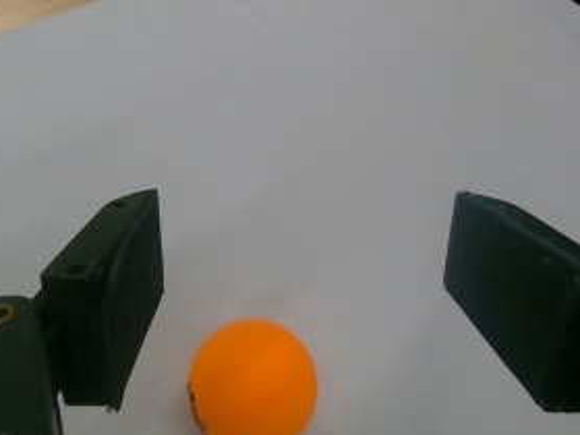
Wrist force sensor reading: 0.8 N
> Need the farther of the spot at pixel (560, 112) and the orange ball @ (253, 388) from the camera.
The spot at pixel (560, 112)
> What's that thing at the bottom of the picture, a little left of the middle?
It's an orange ball that looks like a ping-pong ball.
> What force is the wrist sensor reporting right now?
0.8 N
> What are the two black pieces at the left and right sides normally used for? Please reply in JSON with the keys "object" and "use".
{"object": "gripper fingers", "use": "grasping and holding objects"}
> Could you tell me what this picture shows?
An orange ball with some dark printing on it sits on a pale grey-white surface between the two black fingers of a gripper.
